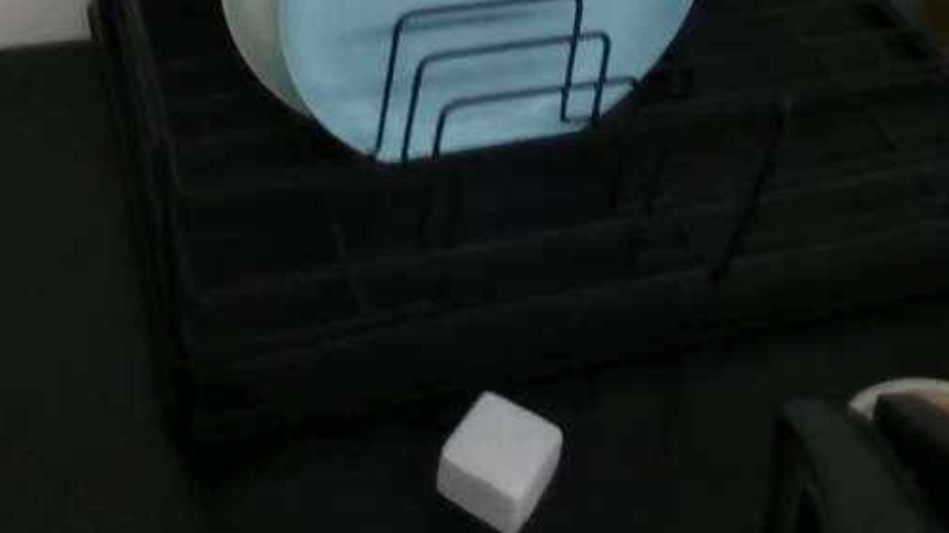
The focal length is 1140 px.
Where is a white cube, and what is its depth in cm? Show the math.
Position in the image: (503, 450)
Opposite edges: (468, 513), (525, 411)
Size in pixels = √((525 - 468)² + (513 - 411)²) = 117 px
True size ≈ 4.4 cm
Distance from the camera = focal length · true size / size in pixels = 1140 · 4.4 / 117 = 42.9 cm
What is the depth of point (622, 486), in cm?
45.0
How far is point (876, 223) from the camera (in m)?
0.549
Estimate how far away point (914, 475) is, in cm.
9.5
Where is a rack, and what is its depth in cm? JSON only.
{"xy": [810, 167], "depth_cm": 57.9}
